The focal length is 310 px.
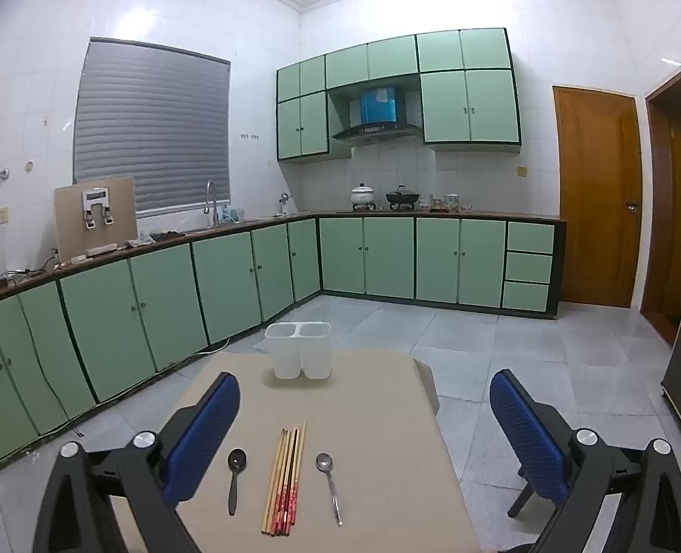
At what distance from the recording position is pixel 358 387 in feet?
2.23

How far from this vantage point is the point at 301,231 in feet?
8.81

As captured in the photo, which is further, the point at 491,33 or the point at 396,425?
the point at 491,33

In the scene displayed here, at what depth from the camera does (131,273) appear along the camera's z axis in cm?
139.9

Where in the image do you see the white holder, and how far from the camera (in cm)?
(298, 350), 70.2 cm

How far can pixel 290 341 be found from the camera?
0.69 m

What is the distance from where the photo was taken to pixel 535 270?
200.8cm

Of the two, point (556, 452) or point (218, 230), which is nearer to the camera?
point (556, 452)

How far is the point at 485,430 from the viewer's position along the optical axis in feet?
3.54

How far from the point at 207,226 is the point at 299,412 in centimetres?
219.2

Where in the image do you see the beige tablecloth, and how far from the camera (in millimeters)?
[380,395], 643 millimeters

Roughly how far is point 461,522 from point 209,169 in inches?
106.90

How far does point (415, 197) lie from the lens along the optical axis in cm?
262.6

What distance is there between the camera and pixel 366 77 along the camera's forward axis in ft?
7.78

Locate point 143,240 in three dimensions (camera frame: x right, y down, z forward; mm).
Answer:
(-1156, -216, 1547)

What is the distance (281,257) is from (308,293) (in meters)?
0.52

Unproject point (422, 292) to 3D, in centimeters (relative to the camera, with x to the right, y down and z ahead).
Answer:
(68.7, 13.2, 253.1)

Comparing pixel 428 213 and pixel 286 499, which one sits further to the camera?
pixel 428 213

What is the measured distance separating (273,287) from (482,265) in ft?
5.36
